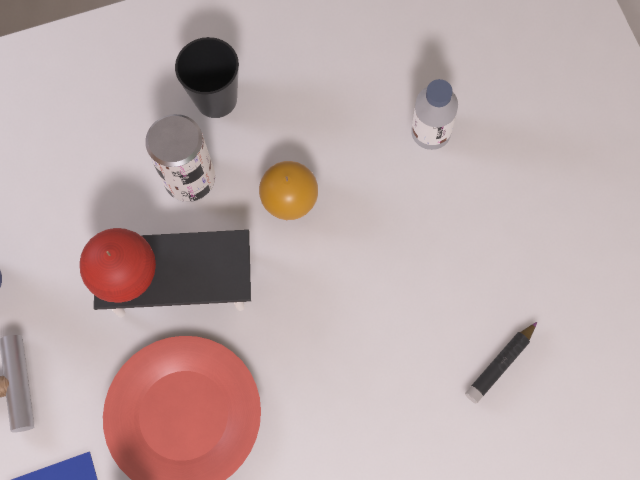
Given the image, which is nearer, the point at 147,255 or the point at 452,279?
the point at 147,255

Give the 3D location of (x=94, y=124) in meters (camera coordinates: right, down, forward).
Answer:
(-0.292, -0.149, 1.236)

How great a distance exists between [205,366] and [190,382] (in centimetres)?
2.6

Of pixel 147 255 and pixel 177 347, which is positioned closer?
pixel 147 255

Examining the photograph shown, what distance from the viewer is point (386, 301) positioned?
115.3 centimetres

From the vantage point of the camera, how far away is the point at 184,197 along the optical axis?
118.1 cm

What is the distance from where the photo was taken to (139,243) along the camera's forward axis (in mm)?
1052

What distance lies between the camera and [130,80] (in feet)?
4.118

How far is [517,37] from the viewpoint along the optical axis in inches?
49.64

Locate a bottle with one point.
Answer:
(434,115)

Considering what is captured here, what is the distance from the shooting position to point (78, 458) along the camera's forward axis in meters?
1.101

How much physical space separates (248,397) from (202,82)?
0.414 m

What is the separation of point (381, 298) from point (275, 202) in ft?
0.566

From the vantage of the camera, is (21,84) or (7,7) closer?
(21,84)

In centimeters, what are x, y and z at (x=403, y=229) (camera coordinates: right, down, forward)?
(10.3, -1.3, 118.1)

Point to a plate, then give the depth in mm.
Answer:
[182, 412], 1114 mm

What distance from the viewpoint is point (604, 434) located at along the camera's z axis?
3.602ft

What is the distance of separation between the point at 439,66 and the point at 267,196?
0.988ft

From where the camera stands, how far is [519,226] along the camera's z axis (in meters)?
1.179
